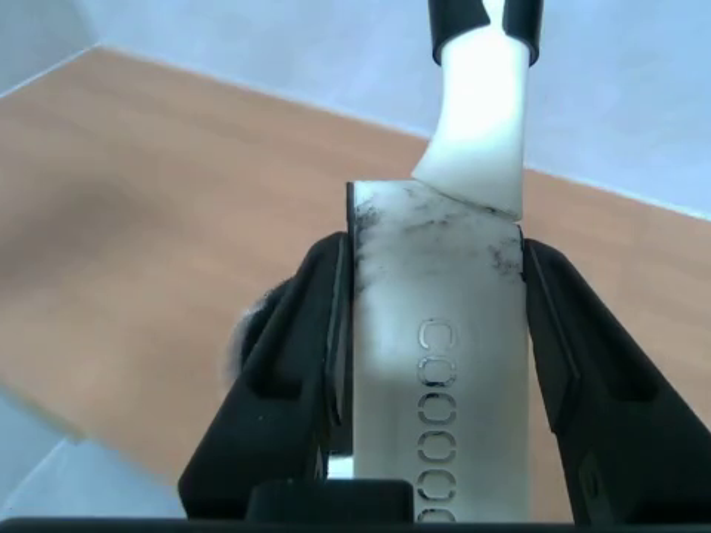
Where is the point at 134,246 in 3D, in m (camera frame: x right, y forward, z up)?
(-0.313, 0.716, 0.028)

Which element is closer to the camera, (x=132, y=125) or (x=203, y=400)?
(x=203, y=400)

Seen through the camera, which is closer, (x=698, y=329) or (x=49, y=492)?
(x=698, y=329)

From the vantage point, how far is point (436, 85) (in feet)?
2.33

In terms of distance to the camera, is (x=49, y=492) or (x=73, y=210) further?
(x=49, y=492)

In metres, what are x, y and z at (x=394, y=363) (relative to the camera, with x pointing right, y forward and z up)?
(0.010, 0.121, -0.024)

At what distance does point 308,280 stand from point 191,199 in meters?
0.71

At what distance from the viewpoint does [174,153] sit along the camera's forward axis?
2.842 feet

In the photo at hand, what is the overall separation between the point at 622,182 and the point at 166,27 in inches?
33.95

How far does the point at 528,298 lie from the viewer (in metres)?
0.12

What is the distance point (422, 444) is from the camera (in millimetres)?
116

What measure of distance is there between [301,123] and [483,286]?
2.664ft

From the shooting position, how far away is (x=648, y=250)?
62.7 cm

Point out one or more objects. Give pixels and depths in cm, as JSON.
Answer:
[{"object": "knife handle", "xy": [485, 89], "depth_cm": 12.7}]

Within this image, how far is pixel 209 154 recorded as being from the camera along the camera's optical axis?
85.5 centimetres

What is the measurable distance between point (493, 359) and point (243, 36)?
2.892ft

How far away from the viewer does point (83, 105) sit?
3.278 feet

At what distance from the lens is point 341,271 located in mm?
119
